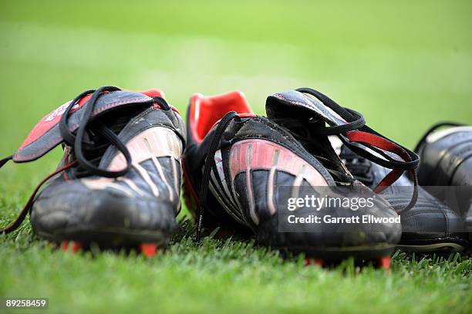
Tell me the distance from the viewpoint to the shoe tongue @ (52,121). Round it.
62 centimeters
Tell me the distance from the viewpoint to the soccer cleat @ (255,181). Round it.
63 centimeters
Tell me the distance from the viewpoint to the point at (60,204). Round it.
55 centimeters
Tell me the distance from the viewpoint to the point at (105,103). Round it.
62 centimeters
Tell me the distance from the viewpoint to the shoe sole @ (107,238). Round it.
55 centimeters
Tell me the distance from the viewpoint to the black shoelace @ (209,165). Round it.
66 centimeters
